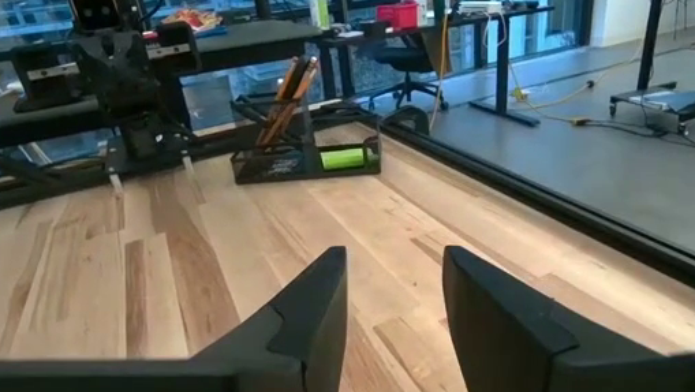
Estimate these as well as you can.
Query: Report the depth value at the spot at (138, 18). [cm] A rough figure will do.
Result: 54 cm.
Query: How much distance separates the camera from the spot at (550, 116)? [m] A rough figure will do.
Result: 3.06 m.
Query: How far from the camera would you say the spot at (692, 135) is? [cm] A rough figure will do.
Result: 255 cm.
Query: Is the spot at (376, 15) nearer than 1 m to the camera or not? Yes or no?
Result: No.
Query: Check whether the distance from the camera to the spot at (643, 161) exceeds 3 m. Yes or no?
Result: No.
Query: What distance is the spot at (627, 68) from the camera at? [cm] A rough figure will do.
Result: 389 cm.
